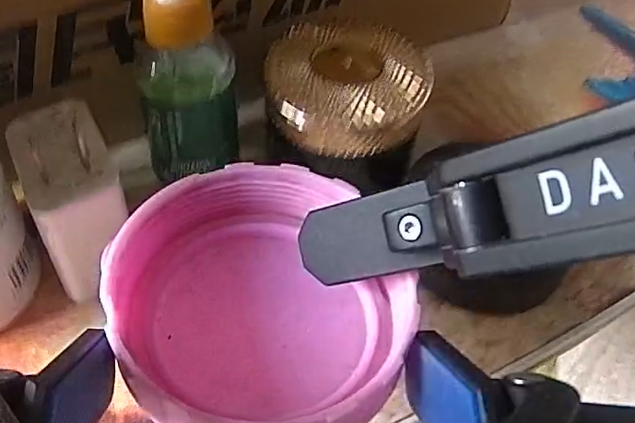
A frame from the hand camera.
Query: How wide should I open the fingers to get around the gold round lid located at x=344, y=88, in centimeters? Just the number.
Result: 6
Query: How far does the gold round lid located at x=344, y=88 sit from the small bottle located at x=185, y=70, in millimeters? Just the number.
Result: 53
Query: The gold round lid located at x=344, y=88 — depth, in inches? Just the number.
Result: 9
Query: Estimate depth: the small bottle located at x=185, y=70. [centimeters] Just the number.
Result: 21
